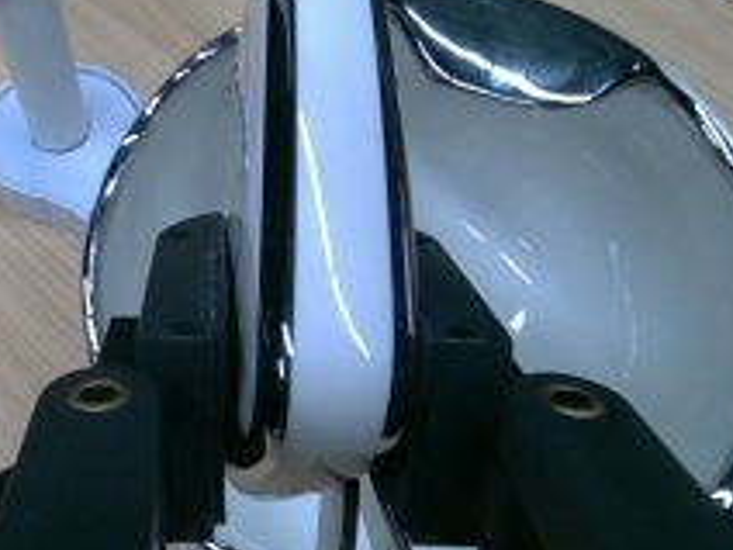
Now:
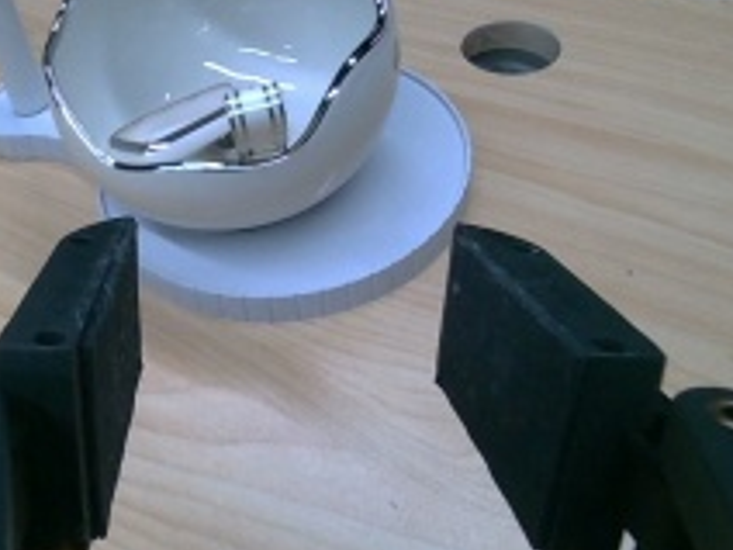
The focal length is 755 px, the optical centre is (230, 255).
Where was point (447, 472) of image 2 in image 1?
out of view
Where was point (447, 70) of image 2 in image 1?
hidden
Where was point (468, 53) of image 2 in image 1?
hidden
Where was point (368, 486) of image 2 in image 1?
out of view
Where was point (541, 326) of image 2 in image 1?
on the gripper
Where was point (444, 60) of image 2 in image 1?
hidden
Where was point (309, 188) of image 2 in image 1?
out of view
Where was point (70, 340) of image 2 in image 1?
on the gripper
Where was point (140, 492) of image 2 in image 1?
out of view
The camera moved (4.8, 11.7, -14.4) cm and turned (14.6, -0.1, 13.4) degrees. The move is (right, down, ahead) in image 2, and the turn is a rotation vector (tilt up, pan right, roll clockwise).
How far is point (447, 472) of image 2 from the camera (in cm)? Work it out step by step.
Match in image 1: out of view, so can't triangulate
Depth: about 24.7 cm
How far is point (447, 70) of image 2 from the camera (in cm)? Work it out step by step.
Match in image 1: hidden, so can't triangulate
Depth: about 39.2 cm
